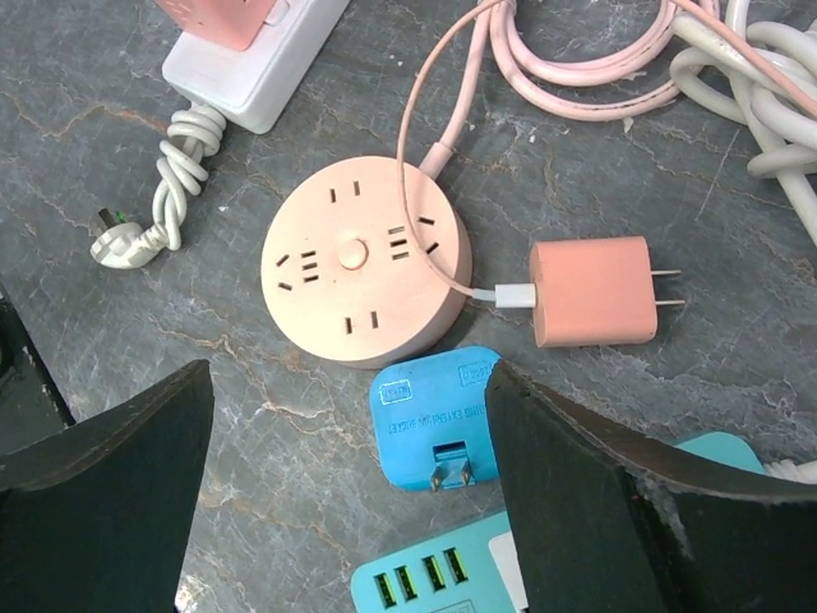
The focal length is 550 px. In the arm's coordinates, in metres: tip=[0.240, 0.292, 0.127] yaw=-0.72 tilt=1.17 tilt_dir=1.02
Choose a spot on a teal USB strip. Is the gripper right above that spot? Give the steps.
Teal USB strip: pixel (429, 581)
Spot straight below the gripper: (437, 400)
Gap right in the image ≈ -0.002 m
Gap up in the image ≈ -0.071 m
Image right, in the arm's axes = (cos(yaw), sin(yaw)) = (cos(-0.72), sin(-0.72)) = (0.752, -0.659)
Image up, in the arm's axes = (-sin(yaw), cos(yaw)) = (0.659, 0.752)
Move = gap right × image right + gap up × image up = -0.002 × (0.752, -0.659) + (-0.071) × (0.659, 0.752) = (-0.048, -0.052) m
New position = tip + move = (0.240, 0.292) + (-0.048, -0.052) = (0.192, 0.240) m
Length of the move = √((-0.048)² + (-0.052)²) = 0.071 m
Lined up (within 0.02 m)? 0.071 ≥ 0.02, so no
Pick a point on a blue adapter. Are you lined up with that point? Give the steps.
Blue adapter: pixel (448, 428)
Spot straight below the gripper: (437, 400)
Gap right in the image ≈ 0.005 m
Gap up in the image ≈ -0.012 m
Image right, in the arm's axes = (cos(yaw), sin(yaw)) = (cos(-0.72), sin(-0.72)) = (0.752, -0.659)
Image up, in the arm's axes = (-sin(yaw), cos(yaw)) = (0.659, 0.752)
Move = gap right × image right + gap up × image up = 0.005 × (0.752, -0.659) + (-0.012) × (0.659, 0.752) = (-0.004, -0.012) m
New position = tip + move = (0.240, 0.292) + (-0.004, -0.012) = (0.236, 0.280) m
Length of the move = √((-0.004)² + (-0.012)²) = 0.013 m
Lined up (within 0.02 m)? 0.013 < 0.02, so yes
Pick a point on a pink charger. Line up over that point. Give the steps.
Pink charger: pixel (592, 291)
Spot straight below the gripper: (437, 400)
Gap right in the image ≈ 0.067 m
Gap up in the image ≈ 0.039 m
Image right, in the arm's axes = (cos(yaw), sin(yaw)) = (cos(-0.72), sin(-0.72)) = (0.752, -0.659)
Image up, in the arm's axes = (-sin(yaw), cos(yaw)) = (0.659, 0.752)
Move = gap right × image right + gap up × image up = 0.067 × (0.752, -0.659) + 0.039 × (0.659, 0.752) = (0.076, -0.015) m
New position = tip + move = (0.240, 0.292) + (0.076, -0.015) = (0.316, 0.277) m
Length of the move = √(0.076² + (-0.015)²) = 0.077 m
Lined up already (within 0.02 m)? 0.077 ≥ 0.02, so no
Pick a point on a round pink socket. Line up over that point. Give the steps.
Round pink socket: pixel (365, 268)
Spot straight below the gripper: (437, 400)
Gap right in the image ≈ -0.028 m
Gap up in the image ≈ 0.061 m
Image right, in the arm's axes = (cos(yaw), sin(yaw)) = (cos(-0.72), sin(-0.72)) = (0.752, -0.659)
Image up, in the arm's axes = (-sin(yaw), cos(yaw)) = (0.659, 0.752)
Move = gap right × image right + gap up × image up = -0.028 × (0.752, -0.659) + 0.061 × (0.659, 0.752) = (0.019, 0.064) m
New position = tip + move = (0.240, 0.292) + (0.019, 0.064) = (0.259, 0.356) m
Length of the move = √(0.019² + 0.064²) = 0.067 m
Lined up already (within 0.02 m)? 0.067 ≥ 0.02, so no
